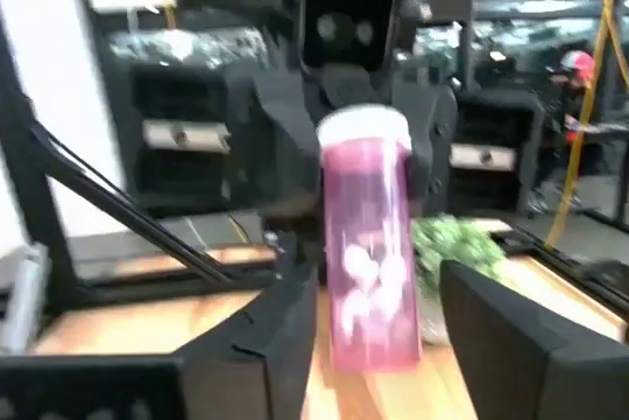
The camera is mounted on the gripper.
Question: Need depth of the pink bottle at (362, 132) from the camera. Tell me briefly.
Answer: It's 115 millimetres away.

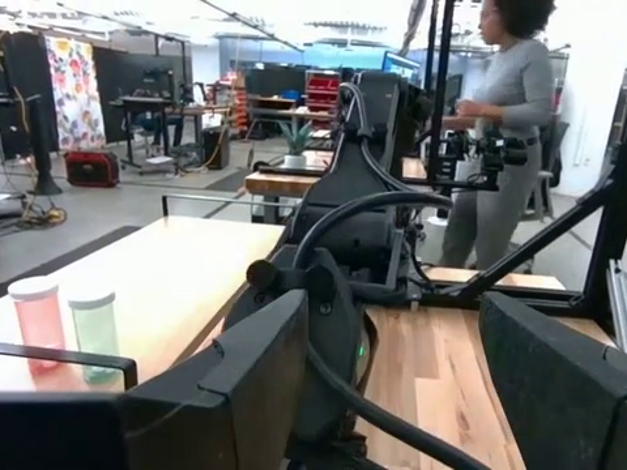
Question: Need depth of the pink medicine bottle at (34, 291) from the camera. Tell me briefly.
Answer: It's 267 millimetres away.

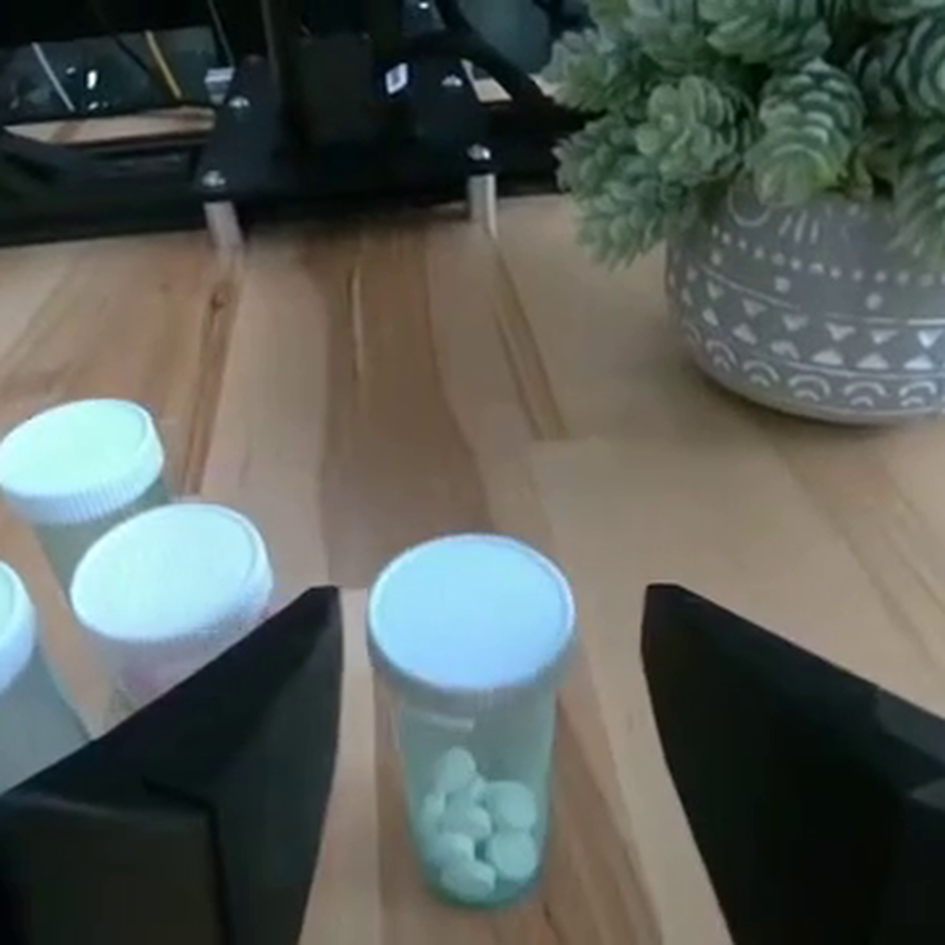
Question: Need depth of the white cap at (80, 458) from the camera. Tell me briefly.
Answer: It's 139 millimetres away.

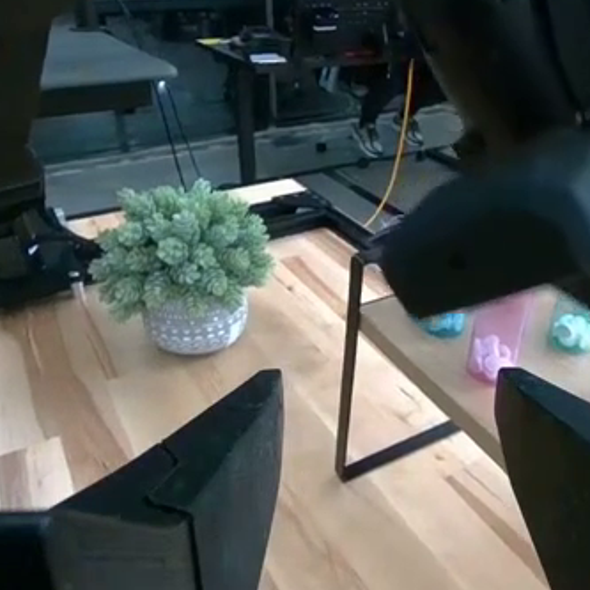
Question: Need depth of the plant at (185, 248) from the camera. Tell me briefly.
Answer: It's 446 millimetres away.

